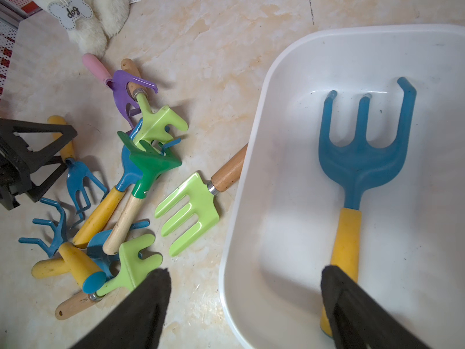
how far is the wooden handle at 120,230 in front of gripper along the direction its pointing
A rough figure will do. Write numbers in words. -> thirteen centimetres
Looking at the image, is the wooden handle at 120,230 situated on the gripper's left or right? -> left
